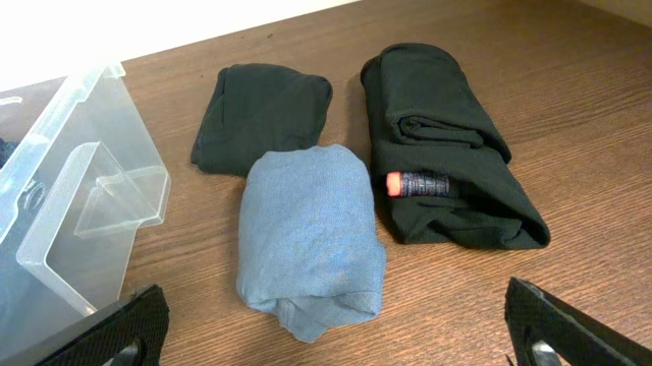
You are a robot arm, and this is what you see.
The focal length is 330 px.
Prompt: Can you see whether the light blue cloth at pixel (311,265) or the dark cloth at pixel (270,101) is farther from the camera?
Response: The more distant is the dark cloth.

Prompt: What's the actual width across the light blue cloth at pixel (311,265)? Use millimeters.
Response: I'd estimate 90 millimeters.

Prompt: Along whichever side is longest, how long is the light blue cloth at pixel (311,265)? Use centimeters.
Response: Roughly 12.8 centimeters at its longest.

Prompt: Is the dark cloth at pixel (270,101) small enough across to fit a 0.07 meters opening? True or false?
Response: false

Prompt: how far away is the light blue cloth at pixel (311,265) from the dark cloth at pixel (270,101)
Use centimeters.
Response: Around 17.4 centimeters, point to point.

